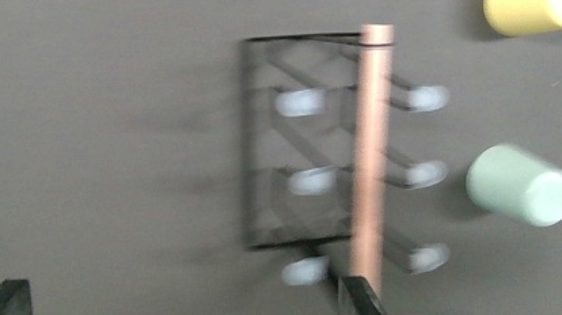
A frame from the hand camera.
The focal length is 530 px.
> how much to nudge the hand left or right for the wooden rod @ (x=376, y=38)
Maybe 4.9in right.
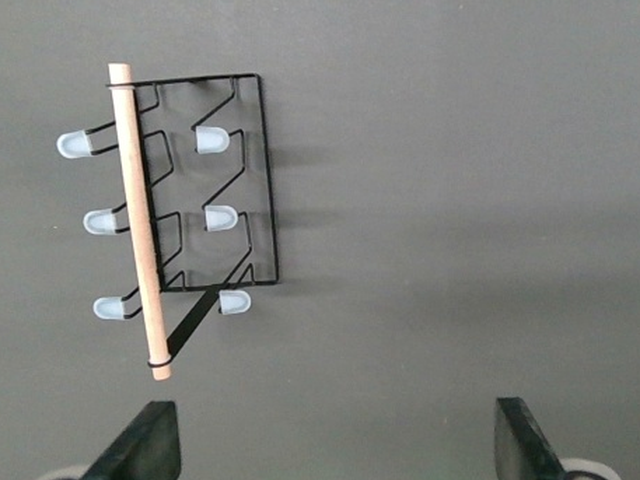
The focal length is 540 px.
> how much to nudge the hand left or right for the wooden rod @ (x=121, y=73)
Maybe 6.6in left.
